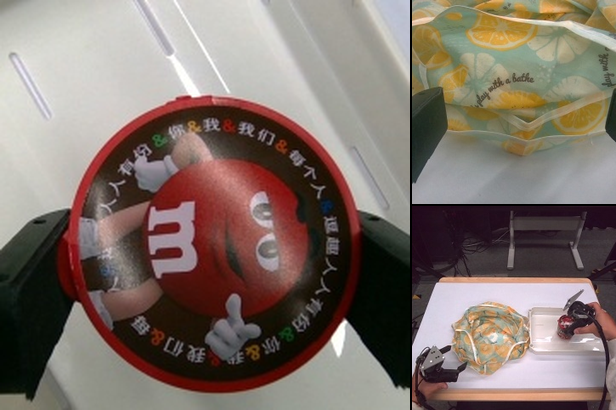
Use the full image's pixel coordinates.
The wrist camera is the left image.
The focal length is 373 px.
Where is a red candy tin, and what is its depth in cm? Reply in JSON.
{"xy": [211, 245], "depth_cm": 8.0}
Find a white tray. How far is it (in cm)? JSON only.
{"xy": [65, 94], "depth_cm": 17.3}
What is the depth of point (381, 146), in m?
0.181
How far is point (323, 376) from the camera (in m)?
0.179
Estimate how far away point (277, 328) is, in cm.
8.0
